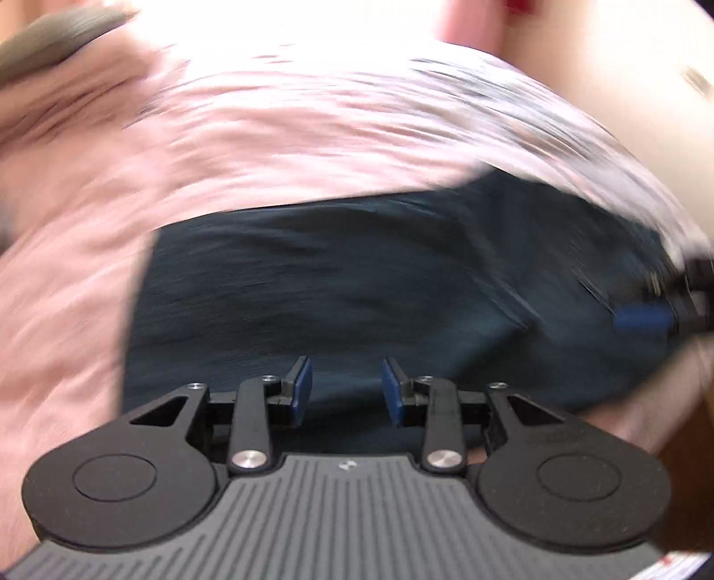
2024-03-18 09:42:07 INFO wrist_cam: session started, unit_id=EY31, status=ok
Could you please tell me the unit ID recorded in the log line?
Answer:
EY31
What's the length of the vector from the spot at (86, 384) to the pink bedspread at (222, 147)? No need to be exact. Tell me briefly.
Answer:
Looks like 34 cm.
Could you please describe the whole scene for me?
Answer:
A dark, folded garment that looks like a pair of trousers lies on a bed with rumpled pink bedding, part of which has a greyish pattern. A black and grey gripper with two blue-tipped fingers reaches in from the bottom of the view. Part of another dark device with a blue piece is blurred at the right edge.
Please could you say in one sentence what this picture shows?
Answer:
The picture shows a gripper in front of a dark folded garment lying on a bed with pink bedding.
In this picture, how far from the camera is the spot at (330, 242)? No need to be exact. Tell me briefly.
Answer:
About 26 cm.
Tell which is farther away: the spot at (263, 192) or the pink bedspread at (222, 147). Tell me briefly.
Answer:
The pink bedspread at (222, 147), by depth.
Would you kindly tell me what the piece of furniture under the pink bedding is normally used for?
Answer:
Sleeping or resting
